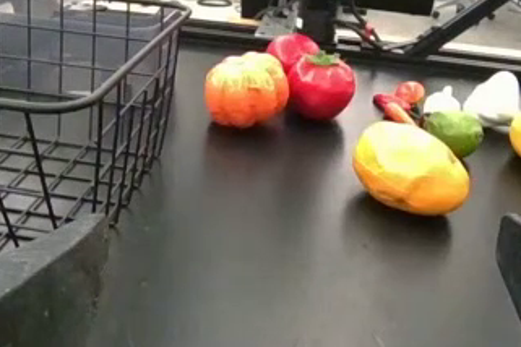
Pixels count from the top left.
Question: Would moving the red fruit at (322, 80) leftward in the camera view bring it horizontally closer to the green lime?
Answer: no

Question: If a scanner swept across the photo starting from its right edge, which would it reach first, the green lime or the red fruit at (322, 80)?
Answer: the green lime

